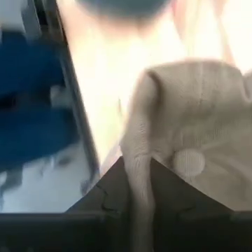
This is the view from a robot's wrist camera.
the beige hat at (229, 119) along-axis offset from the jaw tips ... 78 millimetres.
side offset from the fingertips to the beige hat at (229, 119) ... Right 81 millimetres.
